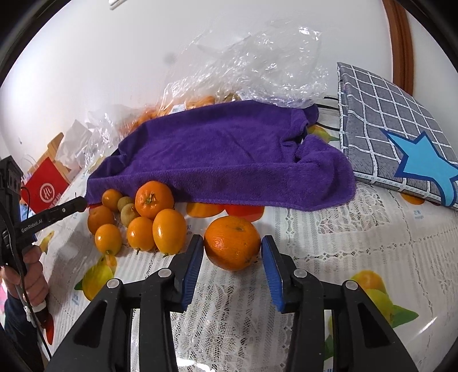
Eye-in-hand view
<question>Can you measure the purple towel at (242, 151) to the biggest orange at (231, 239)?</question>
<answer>14 cm</answer>
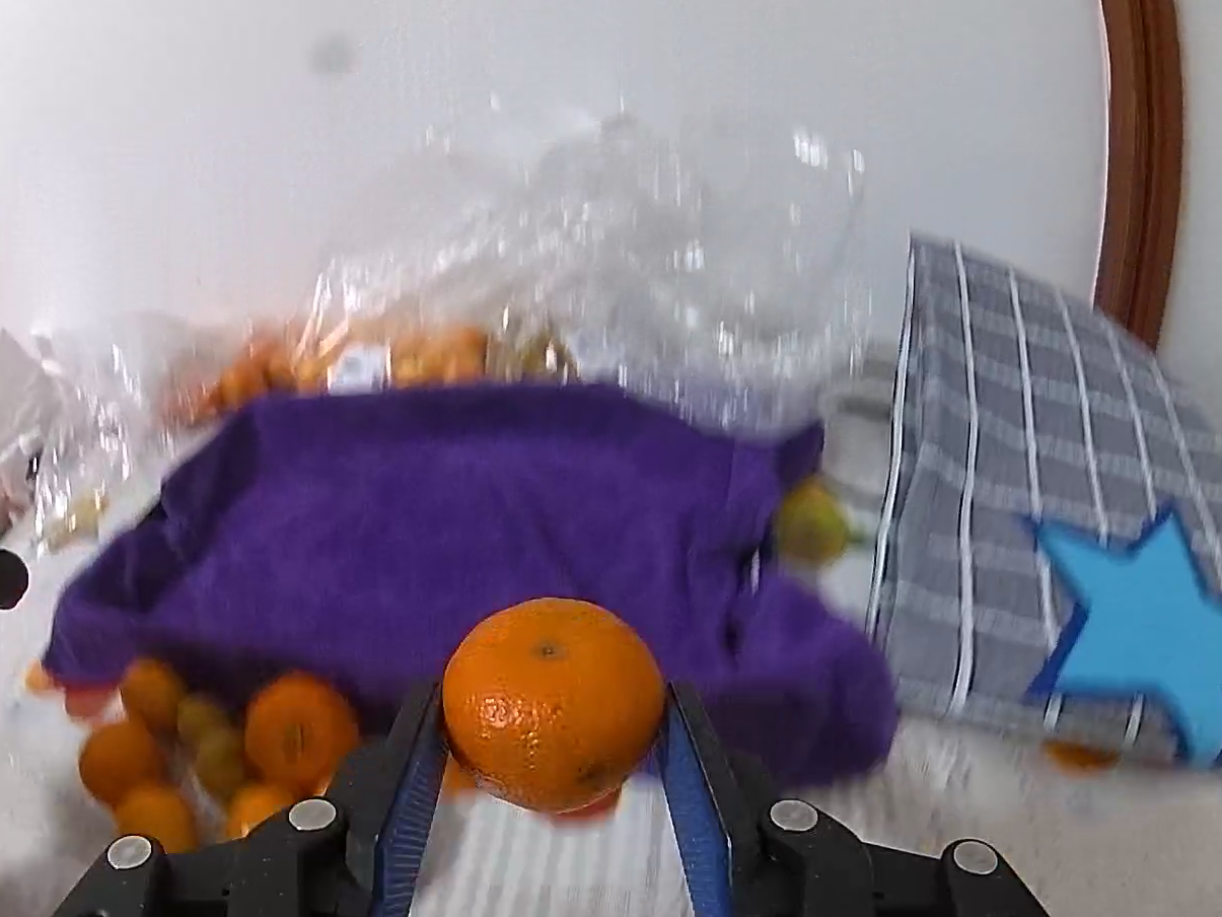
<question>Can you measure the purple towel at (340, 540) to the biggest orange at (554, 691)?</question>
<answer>24 cm</answer>
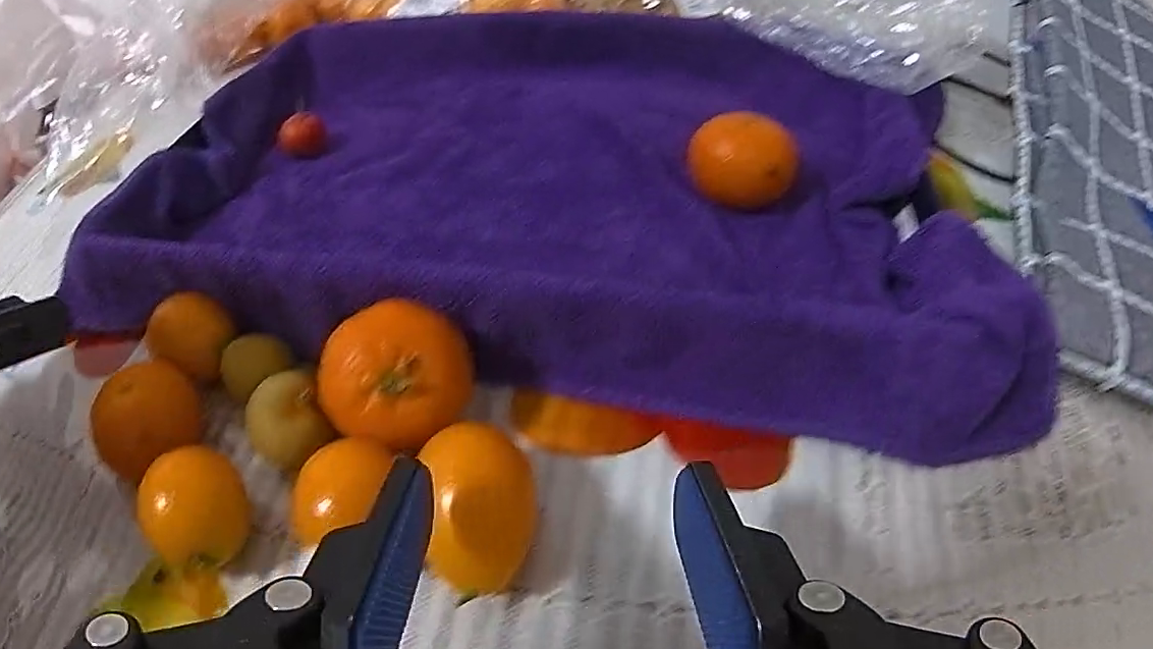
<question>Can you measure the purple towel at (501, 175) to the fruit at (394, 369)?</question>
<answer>13 cm</answer>
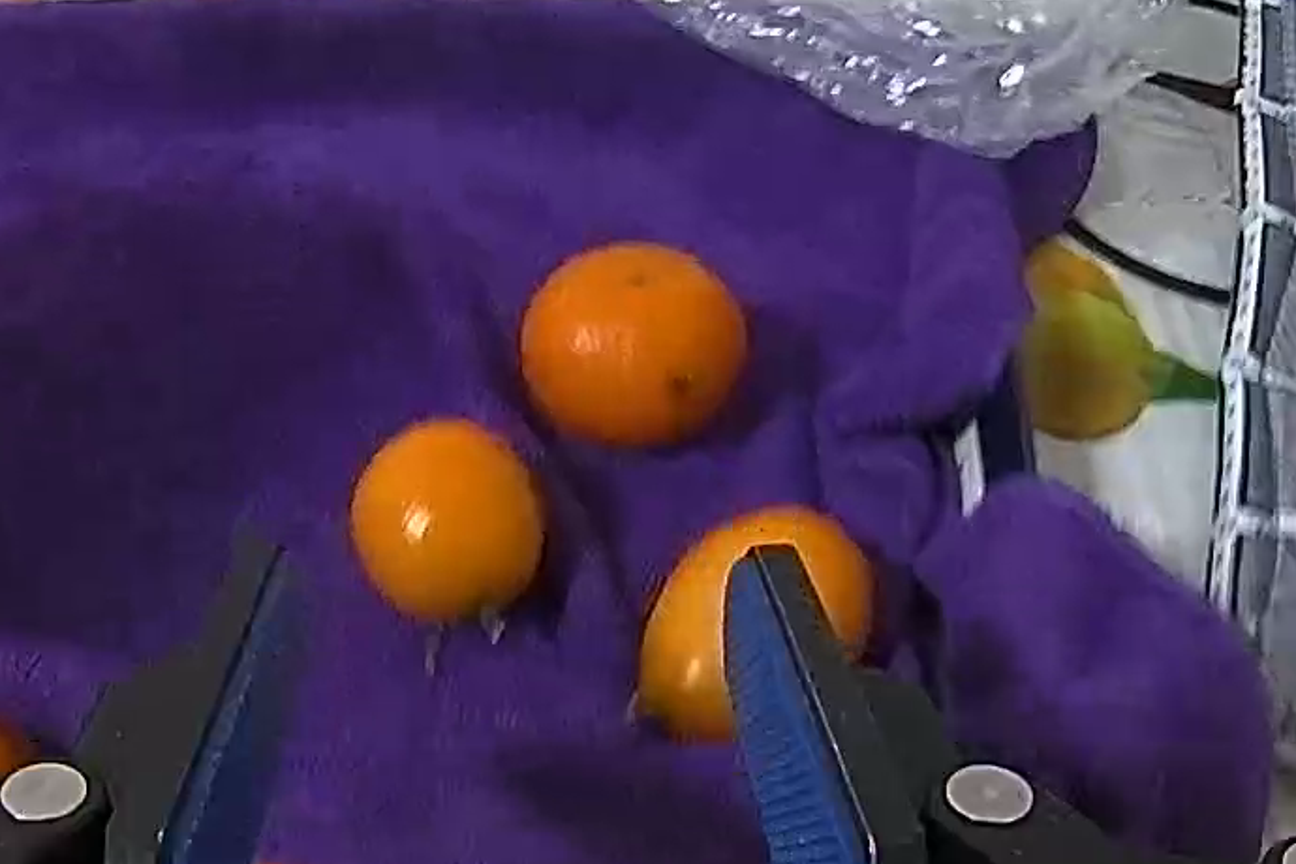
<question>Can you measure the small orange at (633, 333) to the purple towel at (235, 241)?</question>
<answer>12 cm</answer>
